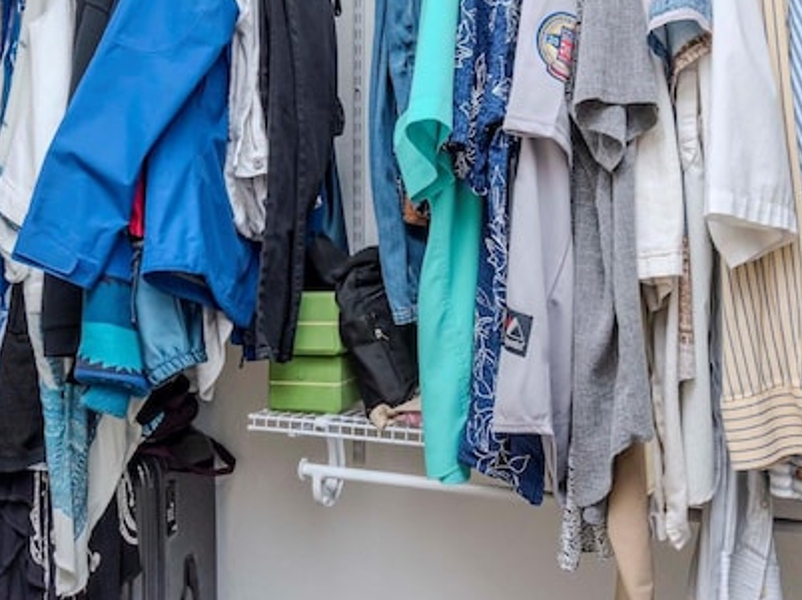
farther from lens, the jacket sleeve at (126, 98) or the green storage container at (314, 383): the green storage container
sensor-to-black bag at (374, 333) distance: 1.46 m
